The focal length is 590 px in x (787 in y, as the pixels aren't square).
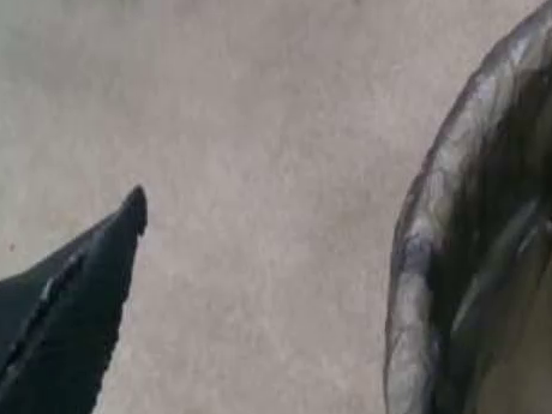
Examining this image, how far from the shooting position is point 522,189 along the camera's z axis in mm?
232

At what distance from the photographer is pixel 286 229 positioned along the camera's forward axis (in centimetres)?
49.2

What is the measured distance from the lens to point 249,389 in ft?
1.446

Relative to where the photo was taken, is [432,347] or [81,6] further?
[81,6]

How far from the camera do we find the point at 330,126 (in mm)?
528

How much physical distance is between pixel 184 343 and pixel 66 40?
284 mm

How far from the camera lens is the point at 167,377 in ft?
1.493

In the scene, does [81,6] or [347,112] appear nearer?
[347,112]

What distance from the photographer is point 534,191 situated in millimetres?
238

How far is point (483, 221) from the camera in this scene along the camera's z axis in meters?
0.217

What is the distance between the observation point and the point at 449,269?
0.623 ft

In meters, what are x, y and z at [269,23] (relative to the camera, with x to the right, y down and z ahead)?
(-0.005, -0.136, 0.586)

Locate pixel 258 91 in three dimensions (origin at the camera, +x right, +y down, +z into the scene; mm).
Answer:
(-15, -80, 554)

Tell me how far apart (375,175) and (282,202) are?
0.264ft

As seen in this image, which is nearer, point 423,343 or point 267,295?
point 423,343

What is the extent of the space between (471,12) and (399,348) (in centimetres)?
45.6

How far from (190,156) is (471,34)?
27.6cm

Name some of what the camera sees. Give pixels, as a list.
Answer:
- trash bin (528, 257)
